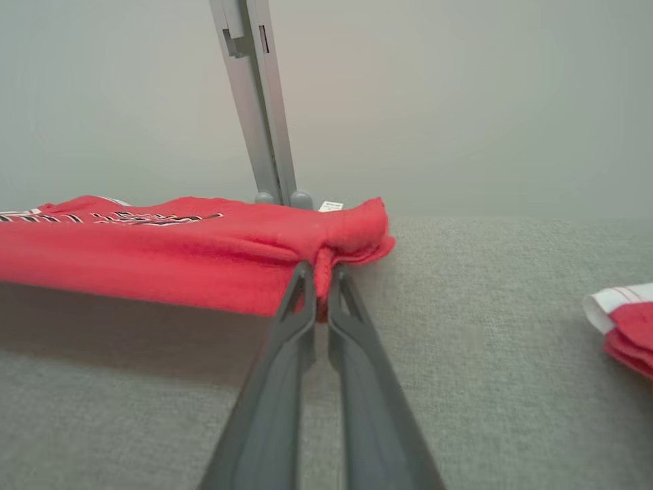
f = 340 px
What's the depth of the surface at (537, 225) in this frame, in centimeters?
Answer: 28.2 cm.
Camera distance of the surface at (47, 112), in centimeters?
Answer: 58.0 cm.
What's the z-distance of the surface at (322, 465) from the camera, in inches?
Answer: 5.5 in.
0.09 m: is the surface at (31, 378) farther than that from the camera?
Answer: Yep.
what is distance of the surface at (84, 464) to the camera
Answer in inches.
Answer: 5.6 in.
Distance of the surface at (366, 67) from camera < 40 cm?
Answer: Nope.
